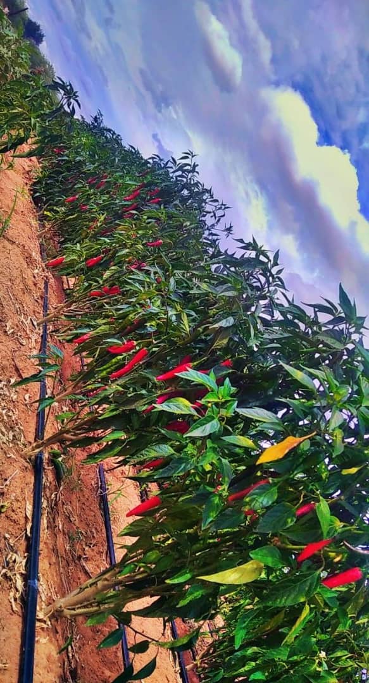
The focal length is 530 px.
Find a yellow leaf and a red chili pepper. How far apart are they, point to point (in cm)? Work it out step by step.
Yellow leaf: at (237, 573), depth ≈ 85.4 cm
Red chili pepper: at (246, 491), depth ≈ 94.1 cm
Offset across the image ≈ 11.1 cm
Depth offset = 94.1 − 85.4 = 8.7 cm
Distance = √(offset across the image² + depth offset²) = √(11.1² + 8.7²) = 14.1 cm
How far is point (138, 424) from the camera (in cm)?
126.1
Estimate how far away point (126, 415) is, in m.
1.304
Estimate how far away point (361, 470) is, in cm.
90.8
